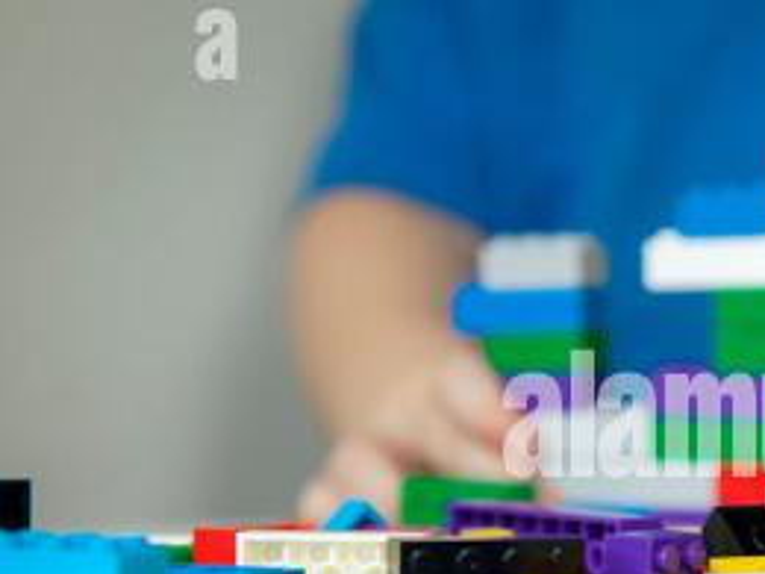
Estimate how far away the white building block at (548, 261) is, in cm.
85.3
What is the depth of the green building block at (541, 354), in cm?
85.3
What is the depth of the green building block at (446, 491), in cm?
82.7
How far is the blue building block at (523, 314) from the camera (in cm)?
85.6
